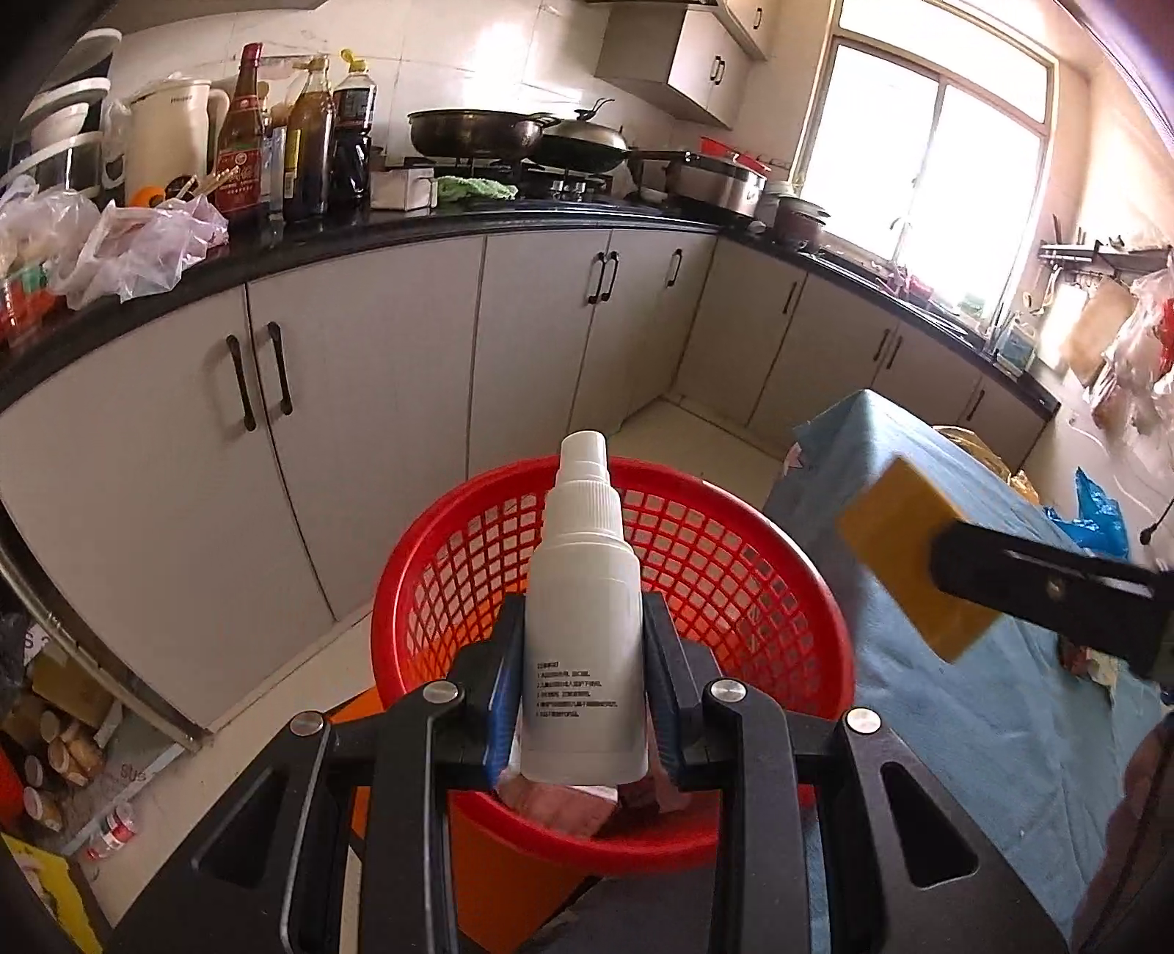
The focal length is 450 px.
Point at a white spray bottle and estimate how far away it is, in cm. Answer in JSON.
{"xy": [585, 664], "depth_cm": 9.3}
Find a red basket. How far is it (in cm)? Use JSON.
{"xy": [739, 588], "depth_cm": 24.0}
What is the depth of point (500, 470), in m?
0.23
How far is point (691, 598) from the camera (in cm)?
26.5
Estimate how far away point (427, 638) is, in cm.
18.4
